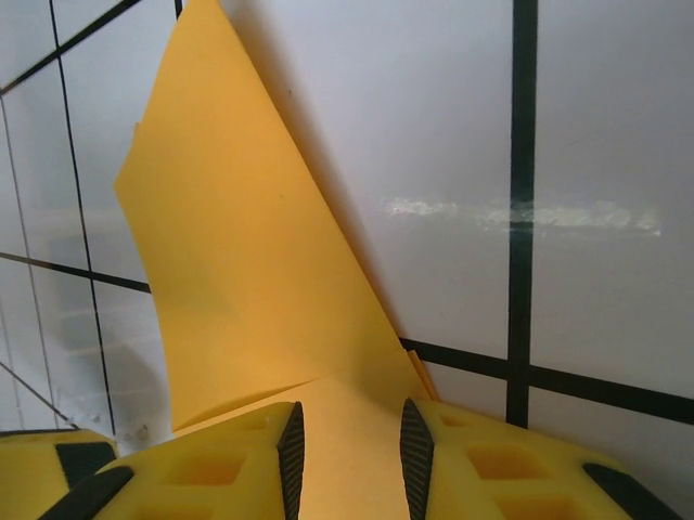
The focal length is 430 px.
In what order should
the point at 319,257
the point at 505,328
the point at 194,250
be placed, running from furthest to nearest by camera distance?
the point at 194,250, the point at 319,257, the point at 505,328

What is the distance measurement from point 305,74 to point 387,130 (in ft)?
0.089

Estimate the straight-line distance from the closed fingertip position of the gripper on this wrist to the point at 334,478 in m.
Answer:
0.028

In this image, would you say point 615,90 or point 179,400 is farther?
point 179,400

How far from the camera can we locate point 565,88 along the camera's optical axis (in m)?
0.066

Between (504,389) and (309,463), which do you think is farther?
(309,463)

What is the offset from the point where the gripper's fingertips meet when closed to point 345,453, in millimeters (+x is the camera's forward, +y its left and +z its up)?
(14, 2, -13)

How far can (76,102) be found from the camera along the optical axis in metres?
0.184

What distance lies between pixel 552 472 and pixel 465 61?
0.068m

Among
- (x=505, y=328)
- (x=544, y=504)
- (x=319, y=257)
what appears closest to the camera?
(x=544, y=504)

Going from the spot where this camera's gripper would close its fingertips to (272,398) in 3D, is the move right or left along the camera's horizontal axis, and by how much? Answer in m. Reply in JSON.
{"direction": "left", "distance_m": 0.023}

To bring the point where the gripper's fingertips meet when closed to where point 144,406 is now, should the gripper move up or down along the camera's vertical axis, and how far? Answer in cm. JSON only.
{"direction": "down", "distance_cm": 2.8}

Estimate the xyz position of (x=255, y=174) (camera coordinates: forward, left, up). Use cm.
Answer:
(11.2, 2.4, 2.4)

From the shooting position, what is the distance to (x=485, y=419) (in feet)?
0.256

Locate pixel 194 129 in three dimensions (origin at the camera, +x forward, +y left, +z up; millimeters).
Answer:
(126, 45, 40)

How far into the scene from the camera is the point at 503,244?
0.248 feet

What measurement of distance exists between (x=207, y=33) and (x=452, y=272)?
0.303 ft

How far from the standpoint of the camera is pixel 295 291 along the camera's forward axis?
11.0cm

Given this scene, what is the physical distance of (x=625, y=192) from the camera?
2.48 inches

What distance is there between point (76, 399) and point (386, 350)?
0.235 meters

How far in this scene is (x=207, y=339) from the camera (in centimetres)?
14.1

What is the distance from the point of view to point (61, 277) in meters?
0.233

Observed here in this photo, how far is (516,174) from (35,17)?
23.6 cm

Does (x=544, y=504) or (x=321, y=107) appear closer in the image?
(x=544, y=504)

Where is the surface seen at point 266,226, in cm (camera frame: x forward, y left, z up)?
(11.3, 2.1, 1.0)

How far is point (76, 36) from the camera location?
174 mm

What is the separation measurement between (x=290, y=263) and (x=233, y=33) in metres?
0.061
